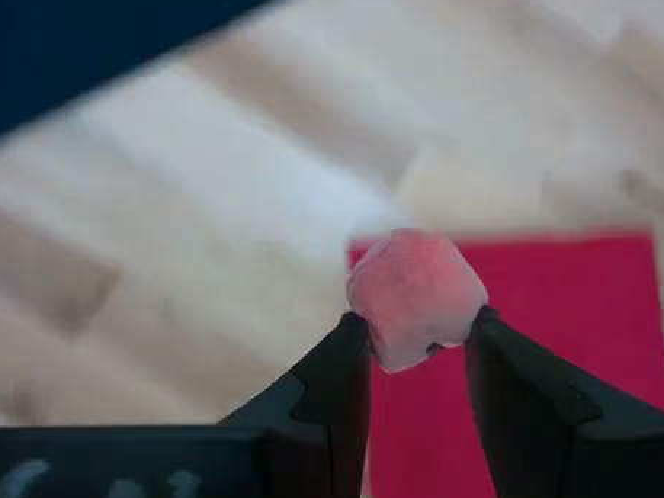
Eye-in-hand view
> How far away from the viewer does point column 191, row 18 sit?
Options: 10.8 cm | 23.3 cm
23.3 cm
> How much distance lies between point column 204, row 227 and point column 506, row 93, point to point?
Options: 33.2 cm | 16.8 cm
16.8 cm
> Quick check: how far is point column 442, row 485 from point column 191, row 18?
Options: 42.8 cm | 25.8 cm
25.8 cm
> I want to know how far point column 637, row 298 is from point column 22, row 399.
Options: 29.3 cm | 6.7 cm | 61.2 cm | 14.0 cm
29.3 cm
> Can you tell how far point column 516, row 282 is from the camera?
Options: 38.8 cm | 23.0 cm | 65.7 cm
23.0 cm
